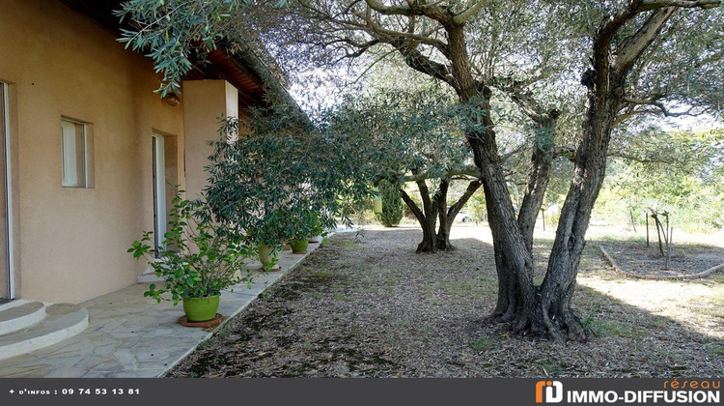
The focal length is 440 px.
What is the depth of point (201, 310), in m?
4.762
